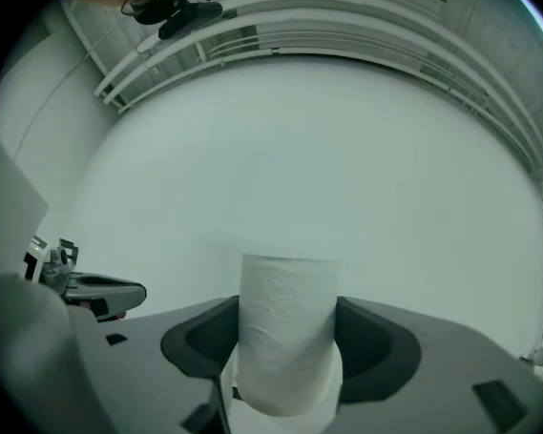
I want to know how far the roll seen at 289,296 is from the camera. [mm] 77 mm from the camera.
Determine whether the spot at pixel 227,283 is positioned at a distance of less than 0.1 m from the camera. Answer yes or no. no
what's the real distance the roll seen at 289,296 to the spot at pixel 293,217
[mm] Looks like 217 mm.
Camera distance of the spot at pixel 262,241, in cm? Roughly 27.8 cm.
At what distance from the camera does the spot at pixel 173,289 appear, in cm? About 27.3 cm from the camera.
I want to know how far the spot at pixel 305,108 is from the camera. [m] About 0.434 m.
